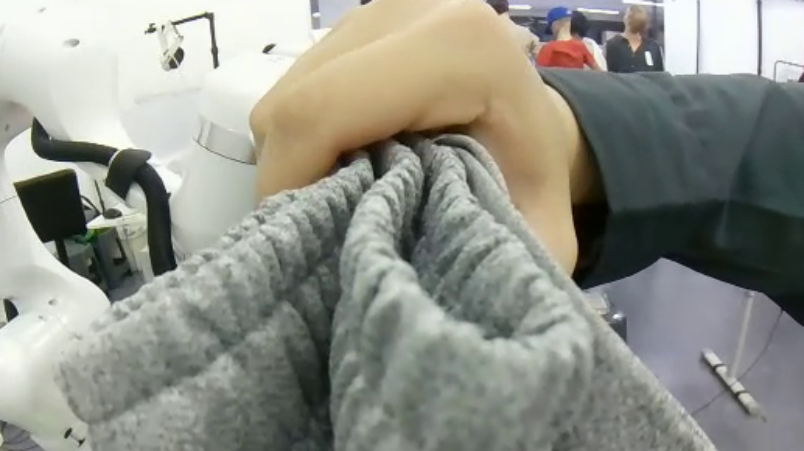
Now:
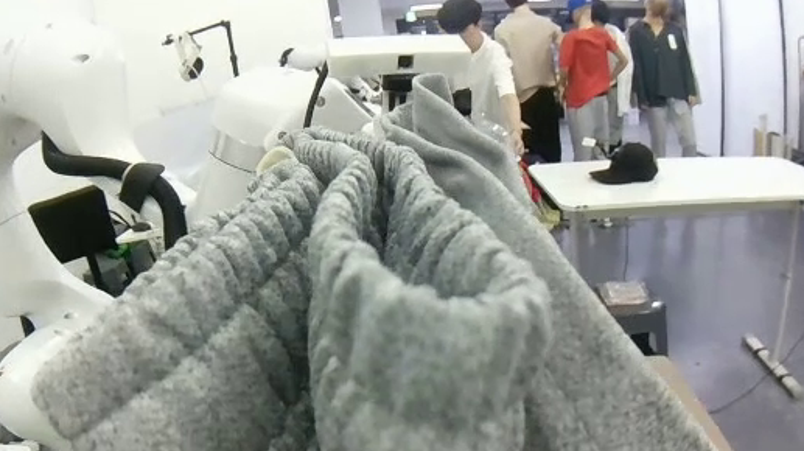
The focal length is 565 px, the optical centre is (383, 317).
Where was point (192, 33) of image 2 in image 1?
[175, 23]
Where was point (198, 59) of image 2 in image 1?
[179, 50]
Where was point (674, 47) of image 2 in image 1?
[650, 64]
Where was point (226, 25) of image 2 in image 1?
[209, 17]
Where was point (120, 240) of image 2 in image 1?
[90, 226]
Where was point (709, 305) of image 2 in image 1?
[670, 319]
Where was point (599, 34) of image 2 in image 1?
[577, 47]
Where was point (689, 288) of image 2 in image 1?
[651, 302]
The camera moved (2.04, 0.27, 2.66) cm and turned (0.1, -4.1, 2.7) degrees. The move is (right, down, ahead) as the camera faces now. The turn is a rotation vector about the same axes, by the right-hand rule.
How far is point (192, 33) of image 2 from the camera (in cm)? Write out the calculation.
Match in image 1: (175, 23)
Lens distortion: too large to triangulate
Depth by eye ≈ 221.5 cm
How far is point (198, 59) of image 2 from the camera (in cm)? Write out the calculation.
Match in image 1: (179, 50)
Lens distortion: too large to triangulate
Depth by eye ≈ 221.8 cm
